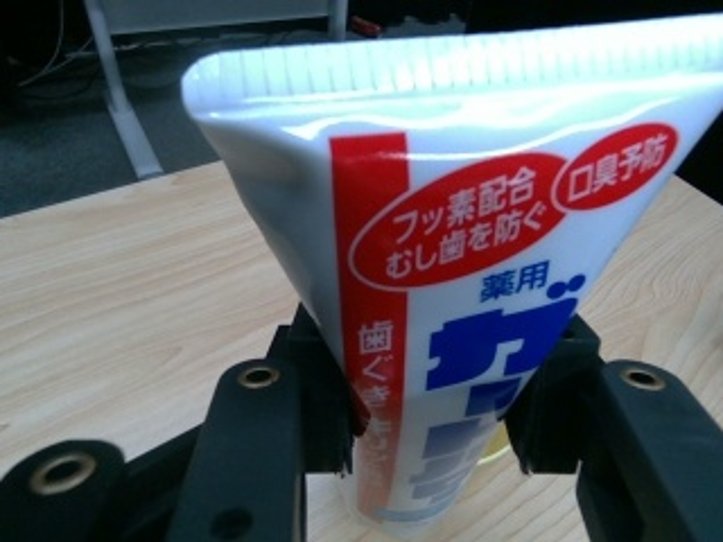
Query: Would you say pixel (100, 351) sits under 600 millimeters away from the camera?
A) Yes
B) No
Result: A) Yes
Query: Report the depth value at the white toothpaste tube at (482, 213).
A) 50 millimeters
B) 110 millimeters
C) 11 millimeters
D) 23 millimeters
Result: A) 50 millimeters
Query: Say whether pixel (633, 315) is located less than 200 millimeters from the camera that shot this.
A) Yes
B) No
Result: B) No
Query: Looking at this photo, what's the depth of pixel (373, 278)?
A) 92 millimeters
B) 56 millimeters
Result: B) 56 millimeters
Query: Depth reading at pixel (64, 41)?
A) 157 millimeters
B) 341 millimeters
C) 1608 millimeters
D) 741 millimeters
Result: C) 1608 millimeters
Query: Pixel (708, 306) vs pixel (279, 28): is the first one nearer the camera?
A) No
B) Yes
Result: B) Yes
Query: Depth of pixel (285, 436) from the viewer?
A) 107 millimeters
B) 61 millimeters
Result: B) 61 millimeters
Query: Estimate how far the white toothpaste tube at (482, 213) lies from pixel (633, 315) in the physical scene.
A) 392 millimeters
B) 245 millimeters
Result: A) 392 millimeters
